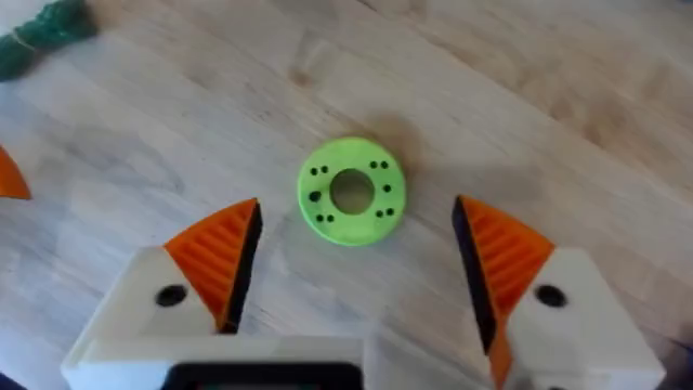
**Question:** Determine whether the dark green scrap at column 44, row 25 is positioned at a distance of less than 70 cm from the camera. (yes/no)
**Answer:** yes

**Question:** Work out how far the spot at pixel column 417, row 47 is from the camera's viewpoint. Give it in cm.
**Answer:** 33.3 cm

**Question:** What's the distance from my viewpoint to the spot at pixel column 363, row 104, in cm?
**Answer:** 33.6 cm

**Question:** Give me the depth of the spot at pixel column 656, row 198. Give it in cm.
**Answer:** 33.1 cm

**Question:** At what distance from the camera does the spot at pixel column 91, row 233 appear, in cm?
**Answer:** 34.6 cm

**Question:** What depth does the camera see the spot at pixel column 323, row 223 at, in cm?
**Answer:** 32.1 cm

